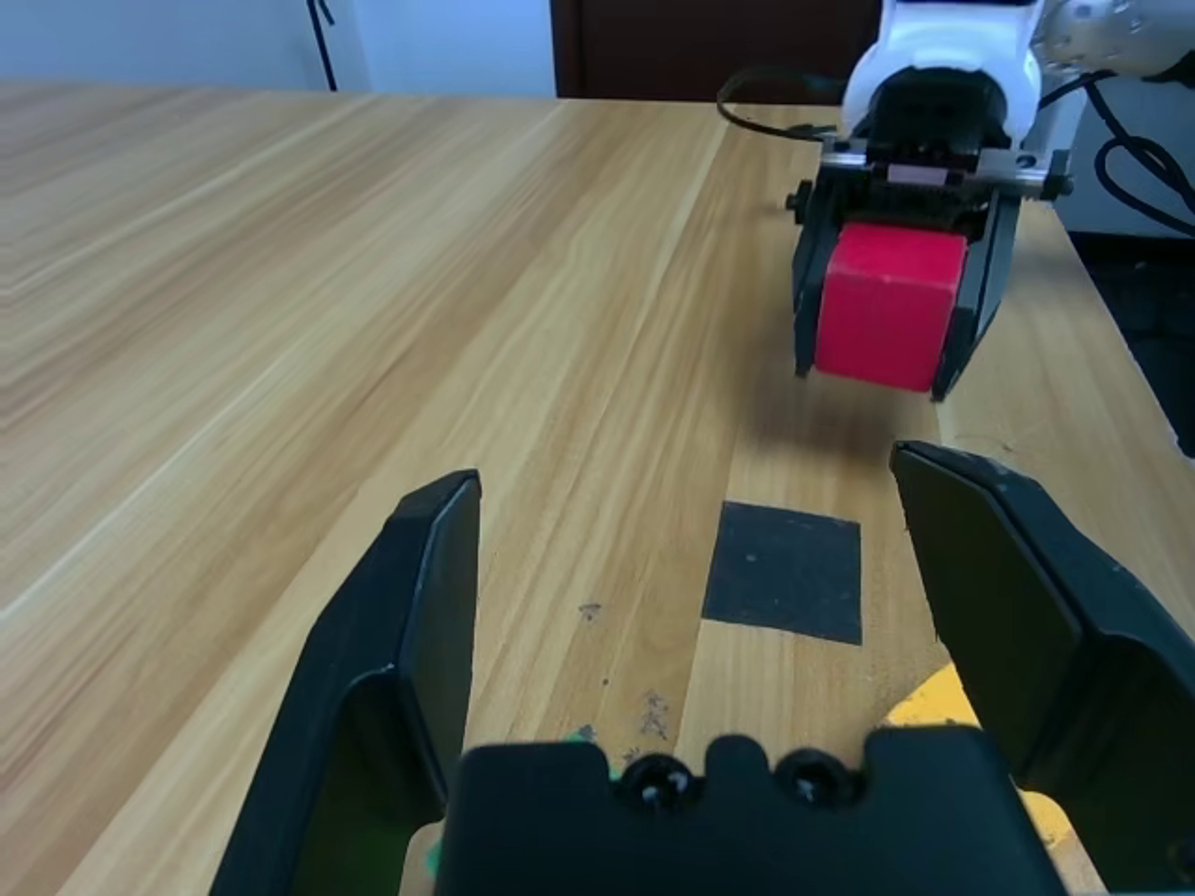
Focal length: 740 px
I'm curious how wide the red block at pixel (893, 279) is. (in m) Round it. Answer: About 0.04m across.
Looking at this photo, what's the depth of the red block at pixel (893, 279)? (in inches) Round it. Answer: About 9in.
